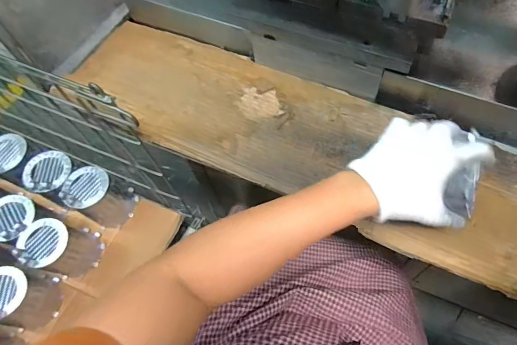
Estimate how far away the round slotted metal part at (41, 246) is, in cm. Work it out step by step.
Edge pixels: (15, 244), (67, 243)
Actual size ≈ 9.3 cm
Size in pixels = √((67 − 15)² + (244 − 243)²) = 52 px
Focal length ≈ 370 px
Depth = focal length × actual size ÷ size in pixels = 370 × 9.3 ÷ 52 = 66.2 cm
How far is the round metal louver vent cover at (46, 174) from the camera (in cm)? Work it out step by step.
Edge pixels: (22, 172), (70, 172)
Actual size ≈ 9.5 cm
Size in pixels = 70 − 22 = 48 px
Depth = focal length × actual size ÷ size in pixels = 370 × 9.5 ÷ 48 = 73.2 cm
